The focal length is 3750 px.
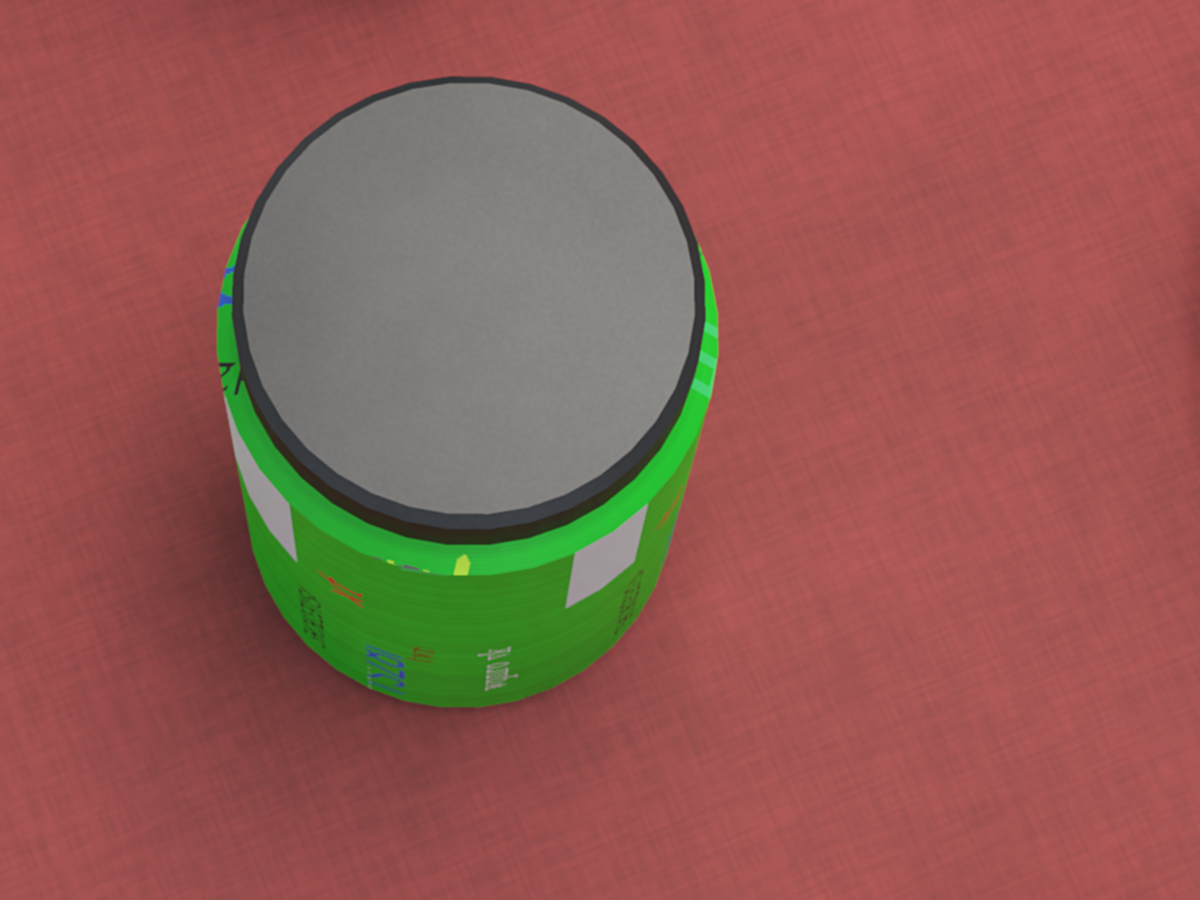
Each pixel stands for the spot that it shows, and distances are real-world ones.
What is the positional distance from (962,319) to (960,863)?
11.0 cm

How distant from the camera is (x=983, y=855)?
2.371ft

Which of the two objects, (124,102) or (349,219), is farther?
(124,102)

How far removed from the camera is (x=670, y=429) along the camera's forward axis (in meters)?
0.607

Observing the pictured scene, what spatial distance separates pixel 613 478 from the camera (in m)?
0.597

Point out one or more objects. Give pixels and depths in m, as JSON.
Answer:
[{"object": "jar", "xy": [465, 386], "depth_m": 0.598}]

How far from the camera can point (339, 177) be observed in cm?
60.6

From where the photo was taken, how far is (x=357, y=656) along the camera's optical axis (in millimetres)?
696

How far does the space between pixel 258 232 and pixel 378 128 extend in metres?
0.026

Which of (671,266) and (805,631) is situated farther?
(805,631)

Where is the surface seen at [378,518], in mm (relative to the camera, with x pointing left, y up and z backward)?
(35, -11, -599)

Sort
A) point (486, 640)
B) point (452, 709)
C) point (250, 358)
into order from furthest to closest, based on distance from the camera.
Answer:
point (452, 709)
point (486, 640)
point (250, 358)

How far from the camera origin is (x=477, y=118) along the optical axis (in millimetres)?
610

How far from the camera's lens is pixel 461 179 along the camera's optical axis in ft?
1.992

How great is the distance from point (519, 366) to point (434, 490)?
0.081ft

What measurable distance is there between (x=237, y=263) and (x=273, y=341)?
0.015 meters

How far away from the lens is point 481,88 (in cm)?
61.1

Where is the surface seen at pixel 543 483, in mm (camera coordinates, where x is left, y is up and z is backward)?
(9, -5, -595)
